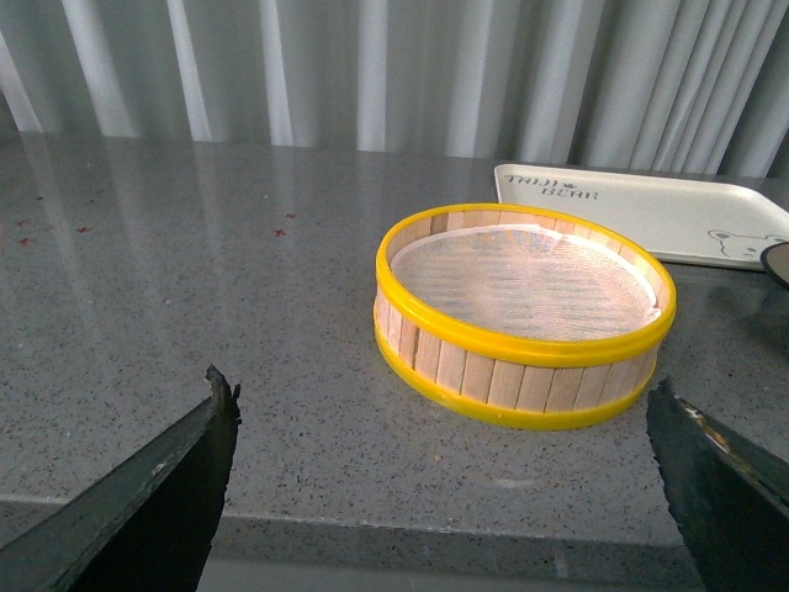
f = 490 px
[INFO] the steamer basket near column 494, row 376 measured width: 18.2 cm.
